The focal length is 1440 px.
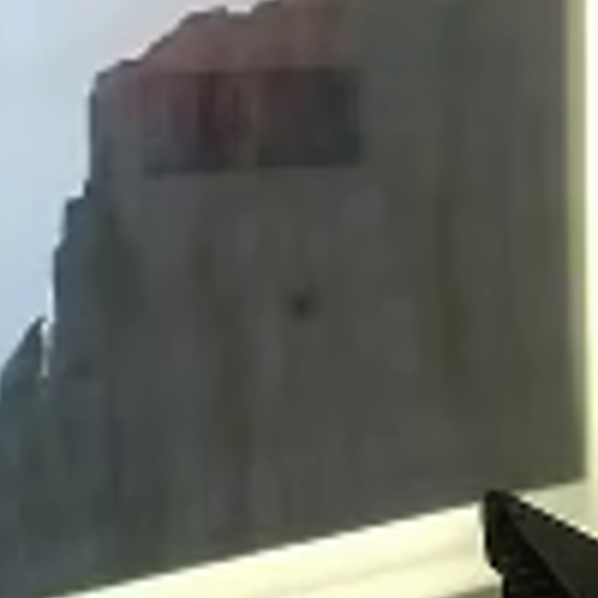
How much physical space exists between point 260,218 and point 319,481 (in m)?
0.075

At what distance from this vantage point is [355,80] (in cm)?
38.6

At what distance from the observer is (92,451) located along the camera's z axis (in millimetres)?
359

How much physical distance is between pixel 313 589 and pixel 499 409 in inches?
3.04

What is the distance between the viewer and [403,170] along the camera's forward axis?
397 millimetres

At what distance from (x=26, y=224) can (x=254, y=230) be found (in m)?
0.064

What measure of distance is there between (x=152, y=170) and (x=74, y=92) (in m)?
0.029

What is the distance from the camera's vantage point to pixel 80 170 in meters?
0.345

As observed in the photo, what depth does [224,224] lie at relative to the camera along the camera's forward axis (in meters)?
0.370

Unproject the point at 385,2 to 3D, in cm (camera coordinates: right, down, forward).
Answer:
(2.3, -7.9, 38.7)

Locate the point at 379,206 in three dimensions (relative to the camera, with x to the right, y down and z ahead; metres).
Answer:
(0.022, -0.025, 0.394)

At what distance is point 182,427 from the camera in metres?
0.371

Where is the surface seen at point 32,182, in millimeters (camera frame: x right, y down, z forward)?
(-63, -28, 339)

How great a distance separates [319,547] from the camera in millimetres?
395

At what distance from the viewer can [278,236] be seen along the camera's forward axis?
0.379 meters

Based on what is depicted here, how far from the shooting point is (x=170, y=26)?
0.354 metres

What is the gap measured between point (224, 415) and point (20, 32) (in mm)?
112

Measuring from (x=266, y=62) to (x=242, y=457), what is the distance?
10.4 cm
